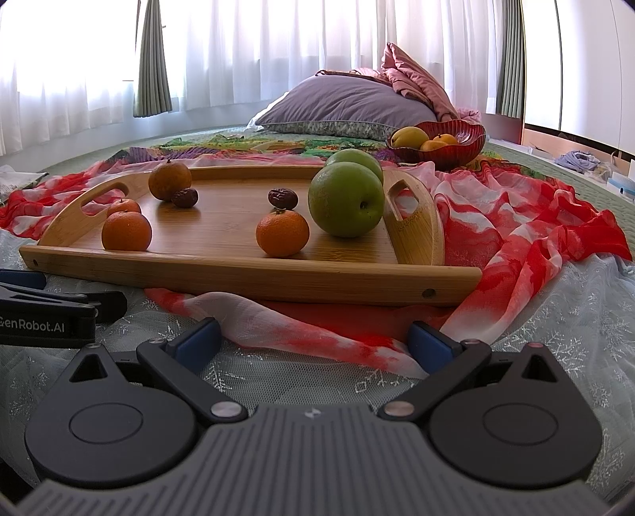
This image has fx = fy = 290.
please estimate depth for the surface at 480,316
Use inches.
5

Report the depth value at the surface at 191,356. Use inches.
4

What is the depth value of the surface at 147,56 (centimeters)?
125

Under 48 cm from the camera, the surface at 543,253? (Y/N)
Y

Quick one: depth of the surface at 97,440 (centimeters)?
4

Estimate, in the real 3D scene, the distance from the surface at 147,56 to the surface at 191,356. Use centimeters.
191

